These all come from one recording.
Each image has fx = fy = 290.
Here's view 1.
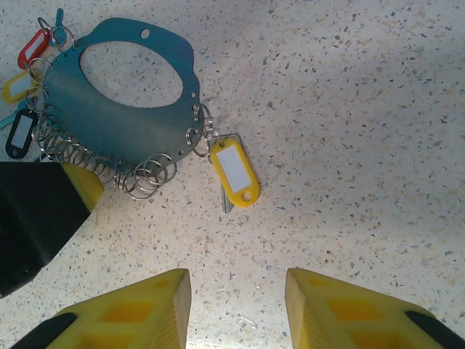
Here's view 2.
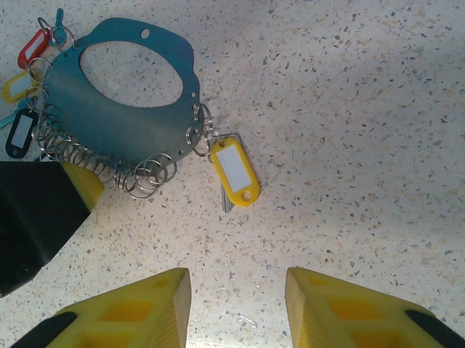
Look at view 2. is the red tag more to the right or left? left
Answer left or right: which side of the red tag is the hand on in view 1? right
